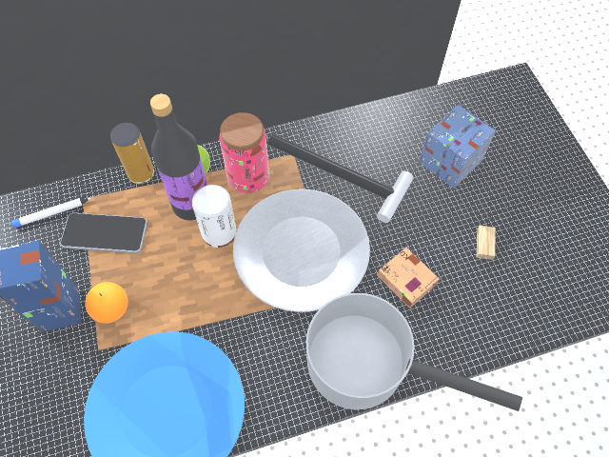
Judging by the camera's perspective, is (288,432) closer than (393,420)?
Yes

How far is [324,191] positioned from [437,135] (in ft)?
0.788

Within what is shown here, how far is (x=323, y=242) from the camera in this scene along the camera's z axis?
115.2 cm

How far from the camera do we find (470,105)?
4.314 ft

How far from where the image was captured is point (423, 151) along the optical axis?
1.207 m

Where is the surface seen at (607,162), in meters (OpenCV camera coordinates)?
(1.140, -0.249, 2.320)

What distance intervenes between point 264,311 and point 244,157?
27.6cm

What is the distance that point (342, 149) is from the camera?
1.259 m

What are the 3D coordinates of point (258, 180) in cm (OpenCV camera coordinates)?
(-8.8, -9.1, 117.3)

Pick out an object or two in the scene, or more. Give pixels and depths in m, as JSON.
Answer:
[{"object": "block", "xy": [485, 242], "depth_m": 1.142}, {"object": "marker", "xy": [49, 211], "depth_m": 1.169}]

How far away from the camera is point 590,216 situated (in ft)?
3.895

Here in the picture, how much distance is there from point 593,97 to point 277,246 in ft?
6.144

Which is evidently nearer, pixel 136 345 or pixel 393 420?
pixel 136 345

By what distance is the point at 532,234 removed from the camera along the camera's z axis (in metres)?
1.168

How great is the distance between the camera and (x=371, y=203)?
3.935ft

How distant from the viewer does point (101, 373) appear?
1020mm

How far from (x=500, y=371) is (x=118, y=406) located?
4.341 feet

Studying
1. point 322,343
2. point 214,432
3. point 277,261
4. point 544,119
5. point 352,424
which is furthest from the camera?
point 352,424
